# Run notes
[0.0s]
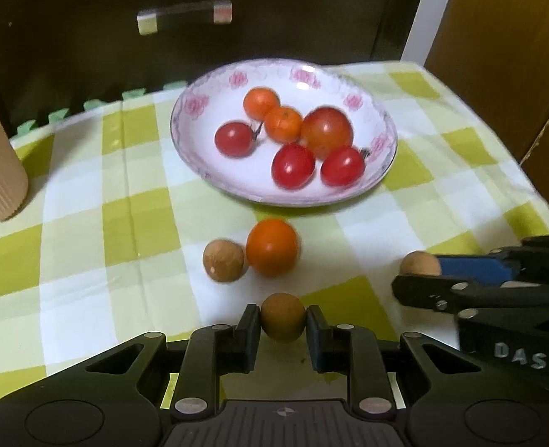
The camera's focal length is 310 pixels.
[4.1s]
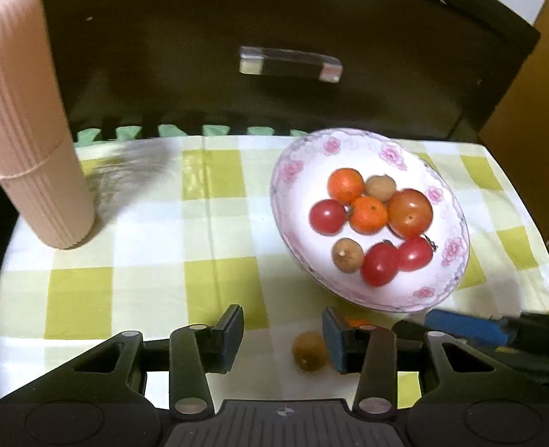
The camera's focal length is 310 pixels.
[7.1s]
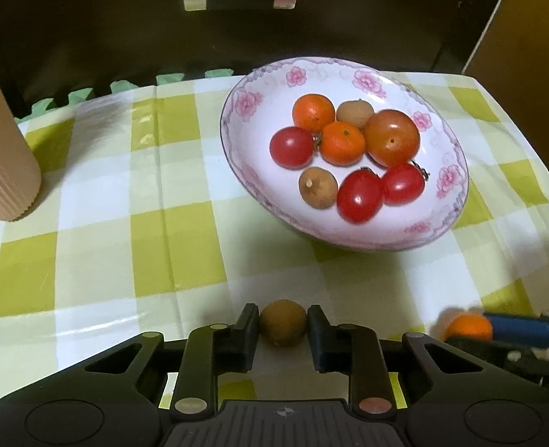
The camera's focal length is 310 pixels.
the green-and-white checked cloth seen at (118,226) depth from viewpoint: 182 millimetres
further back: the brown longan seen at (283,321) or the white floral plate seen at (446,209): The white floral plate
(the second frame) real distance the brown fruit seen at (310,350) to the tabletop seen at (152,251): 134 millimetres
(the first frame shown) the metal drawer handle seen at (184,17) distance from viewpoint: 234 millimetres
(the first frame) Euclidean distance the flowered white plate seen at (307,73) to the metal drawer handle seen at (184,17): 133 millimetres
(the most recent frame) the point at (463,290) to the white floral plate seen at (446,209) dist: 59 millimetres
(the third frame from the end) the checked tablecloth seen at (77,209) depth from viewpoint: 208 millimetres
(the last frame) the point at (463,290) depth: 187 millimetres
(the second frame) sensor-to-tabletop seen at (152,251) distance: 222 millimetres
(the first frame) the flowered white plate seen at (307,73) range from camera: 285 millimetres
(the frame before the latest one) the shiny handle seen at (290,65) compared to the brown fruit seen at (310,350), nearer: The brown fruit
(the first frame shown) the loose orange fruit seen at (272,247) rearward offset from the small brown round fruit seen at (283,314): 40 millimetres
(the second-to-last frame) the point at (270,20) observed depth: 222 millimetres
